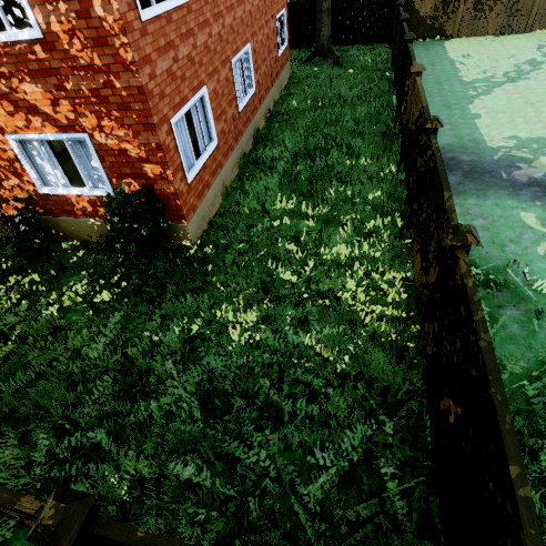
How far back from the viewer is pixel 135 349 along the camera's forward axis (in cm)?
618

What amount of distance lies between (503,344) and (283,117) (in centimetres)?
1041

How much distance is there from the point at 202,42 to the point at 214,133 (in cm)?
195

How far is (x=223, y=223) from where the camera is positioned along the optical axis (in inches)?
347

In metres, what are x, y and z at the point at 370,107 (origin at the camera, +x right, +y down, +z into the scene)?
(3.45, -5.96, 12.62)

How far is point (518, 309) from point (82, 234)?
944cm

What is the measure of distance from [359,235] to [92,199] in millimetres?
6031

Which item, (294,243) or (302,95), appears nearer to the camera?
(294,243)

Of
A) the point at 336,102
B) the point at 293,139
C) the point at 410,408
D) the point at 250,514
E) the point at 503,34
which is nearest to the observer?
the point at 250,514

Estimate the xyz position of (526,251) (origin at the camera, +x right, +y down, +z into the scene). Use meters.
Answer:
(5.04, -0.45, 7.31)

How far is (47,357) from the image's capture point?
639 centimetres

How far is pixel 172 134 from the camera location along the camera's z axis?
6.72m

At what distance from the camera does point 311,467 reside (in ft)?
15.9

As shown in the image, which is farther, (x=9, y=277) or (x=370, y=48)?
(x=370, y=48)

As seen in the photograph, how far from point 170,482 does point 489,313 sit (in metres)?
5.72

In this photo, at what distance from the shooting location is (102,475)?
15.7 ft

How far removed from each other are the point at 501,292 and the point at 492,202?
9.67ft

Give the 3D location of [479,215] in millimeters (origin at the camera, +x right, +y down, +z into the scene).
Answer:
(4665, -1314, 8218)

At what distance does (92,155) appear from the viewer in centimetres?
690

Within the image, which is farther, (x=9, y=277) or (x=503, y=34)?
(x=503, y=34)

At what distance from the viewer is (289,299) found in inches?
265

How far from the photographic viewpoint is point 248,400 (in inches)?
219

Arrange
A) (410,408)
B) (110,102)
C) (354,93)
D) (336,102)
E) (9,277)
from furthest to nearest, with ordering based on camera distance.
(354,93)
(336,102)
(9,277)
(110,102)
(410,408)
